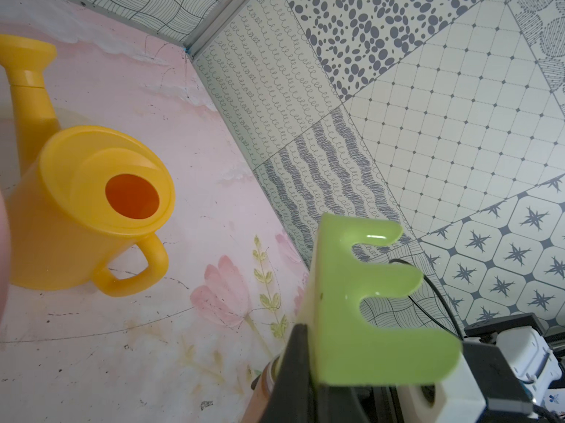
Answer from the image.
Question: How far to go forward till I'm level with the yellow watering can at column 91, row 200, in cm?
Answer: Roughly 9 centimeters.

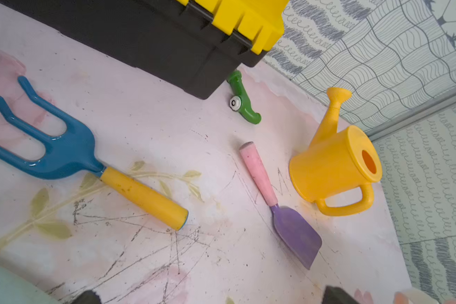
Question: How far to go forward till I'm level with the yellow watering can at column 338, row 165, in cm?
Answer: Roughly 28 centimeters.

